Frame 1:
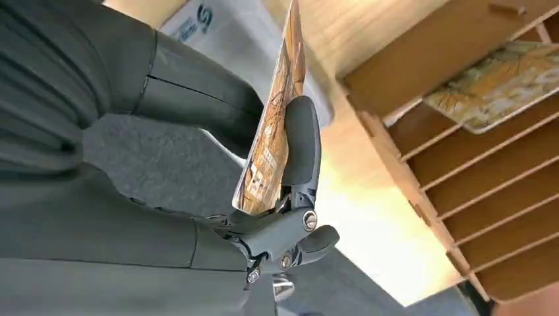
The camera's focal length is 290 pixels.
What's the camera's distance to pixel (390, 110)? 7.2 inches
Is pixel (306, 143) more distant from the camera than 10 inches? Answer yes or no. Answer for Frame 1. No
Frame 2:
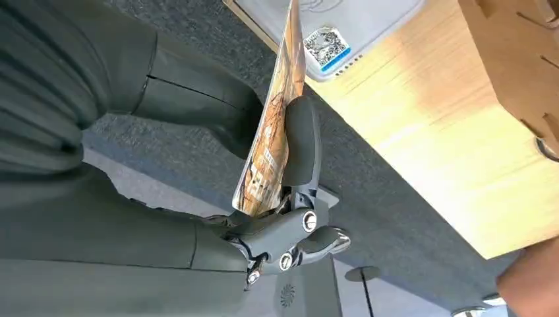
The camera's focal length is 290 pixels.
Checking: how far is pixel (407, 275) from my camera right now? 93.8 inches
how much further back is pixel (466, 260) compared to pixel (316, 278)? 37.6 inches
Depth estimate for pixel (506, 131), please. 10.7 inches
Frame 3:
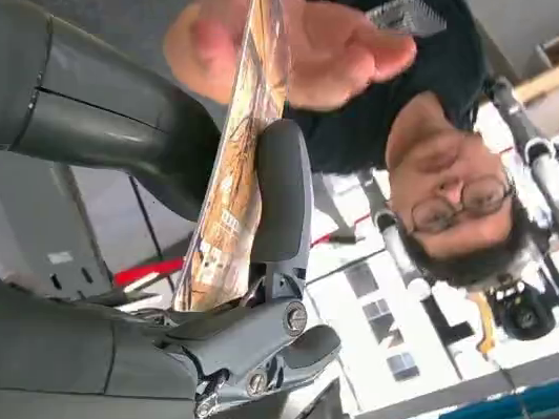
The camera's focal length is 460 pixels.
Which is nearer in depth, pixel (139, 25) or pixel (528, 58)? Pixel (139, 25)
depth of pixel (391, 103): 30.4 inches
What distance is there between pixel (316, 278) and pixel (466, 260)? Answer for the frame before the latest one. 63.9 inches
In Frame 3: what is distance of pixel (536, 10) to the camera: 97.5 inches
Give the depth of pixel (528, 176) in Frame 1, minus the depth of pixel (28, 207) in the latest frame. -38.0 inches
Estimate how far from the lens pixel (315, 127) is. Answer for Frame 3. 28.9 inches
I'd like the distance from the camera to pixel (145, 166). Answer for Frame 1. 47.6 inches
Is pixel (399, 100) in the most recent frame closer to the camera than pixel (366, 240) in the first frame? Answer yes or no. No
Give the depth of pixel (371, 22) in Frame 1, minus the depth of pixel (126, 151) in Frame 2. -44.7 inches
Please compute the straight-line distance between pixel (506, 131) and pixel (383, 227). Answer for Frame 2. 65.0 inches
